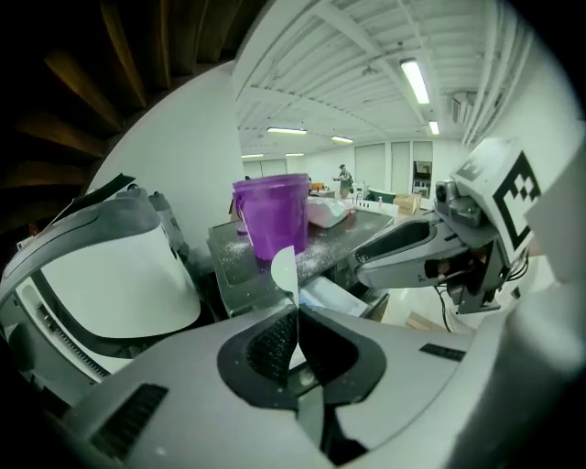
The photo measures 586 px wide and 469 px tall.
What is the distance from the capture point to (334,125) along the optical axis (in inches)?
133.48

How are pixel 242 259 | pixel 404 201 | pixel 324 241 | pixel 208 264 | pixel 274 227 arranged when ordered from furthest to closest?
pixel 404 201, pixel 208 264, pixel 324 241, pixel 242 259, pixel 274 227

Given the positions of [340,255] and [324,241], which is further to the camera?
[324,241]

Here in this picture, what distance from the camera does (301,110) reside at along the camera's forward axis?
2.503 meters

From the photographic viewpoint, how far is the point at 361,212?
551 mm

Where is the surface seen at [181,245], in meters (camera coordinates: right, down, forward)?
(-0.877, 0.070, 0.905)

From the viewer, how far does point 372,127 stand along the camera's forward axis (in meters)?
3.276

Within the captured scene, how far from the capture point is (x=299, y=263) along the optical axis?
0.889ft

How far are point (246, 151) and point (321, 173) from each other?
10.061 ft

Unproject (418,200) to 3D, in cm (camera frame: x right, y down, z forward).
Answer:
(402.9, -119.9, 354.5)

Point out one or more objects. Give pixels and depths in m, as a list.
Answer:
- thin white spoon (285, 268): 0.130 m

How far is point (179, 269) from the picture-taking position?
1.185 ft

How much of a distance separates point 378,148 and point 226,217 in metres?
5.810

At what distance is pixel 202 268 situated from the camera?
1438 millimetres

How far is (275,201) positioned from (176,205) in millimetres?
1470

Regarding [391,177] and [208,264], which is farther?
[391,177]

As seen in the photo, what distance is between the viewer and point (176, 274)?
0.323 m

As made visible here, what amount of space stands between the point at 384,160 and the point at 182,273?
628.0 cm
